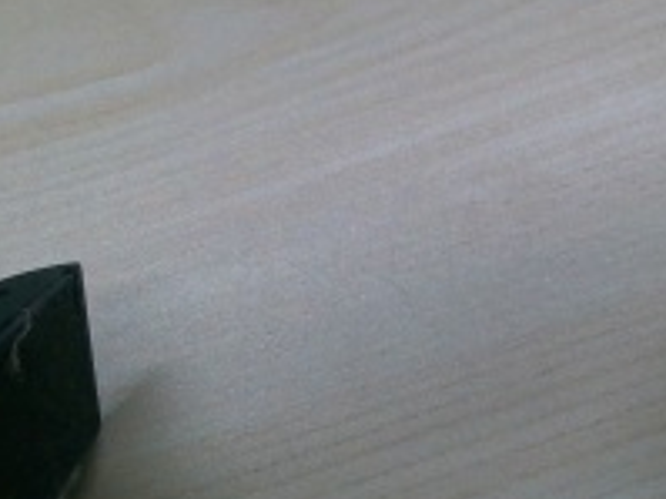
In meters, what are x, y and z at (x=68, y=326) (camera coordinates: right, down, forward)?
(-0.030, 0.009, 0.083)

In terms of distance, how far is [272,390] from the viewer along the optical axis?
0.350ft

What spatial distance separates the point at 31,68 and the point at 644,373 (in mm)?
115

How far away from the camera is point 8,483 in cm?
7.4

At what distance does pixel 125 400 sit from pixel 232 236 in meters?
0.03

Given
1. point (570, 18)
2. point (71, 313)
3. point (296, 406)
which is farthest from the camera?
point (570, 18)

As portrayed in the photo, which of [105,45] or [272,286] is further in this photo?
[105,45]

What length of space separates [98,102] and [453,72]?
0.204ft

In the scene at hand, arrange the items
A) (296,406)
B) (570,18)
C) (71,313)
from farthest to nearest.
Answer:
(570,18) > (296,406) > (71,313)

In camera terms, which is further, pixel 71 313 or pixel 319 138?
pixel 319 138

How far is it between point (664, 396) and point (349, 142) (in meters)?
0.06

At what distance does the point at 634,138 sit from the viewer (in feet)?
0.39

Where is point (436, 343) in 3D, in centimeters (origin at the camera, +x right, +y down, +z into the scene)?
(1.6, 1.4, 10.8)

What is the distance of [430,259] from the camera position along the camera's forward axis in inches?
4.45

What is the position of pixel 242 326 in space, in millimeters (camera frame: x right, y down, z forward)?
(-14, 12, 111)

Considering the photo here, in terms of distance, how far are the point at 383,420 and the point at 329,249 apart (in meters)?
0.03

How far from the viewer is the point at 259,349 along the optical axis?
10.9cm

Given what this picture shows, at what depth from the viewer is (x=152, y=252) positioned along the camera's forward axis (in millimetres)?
117

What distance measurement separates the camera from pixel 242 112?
12.6cm

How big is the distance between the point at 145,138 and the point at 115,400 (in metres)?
0.04

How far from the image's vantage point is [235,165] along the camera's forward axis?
12.2 centimetres

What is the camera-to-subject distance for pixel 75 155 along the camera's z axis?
12.5 cm
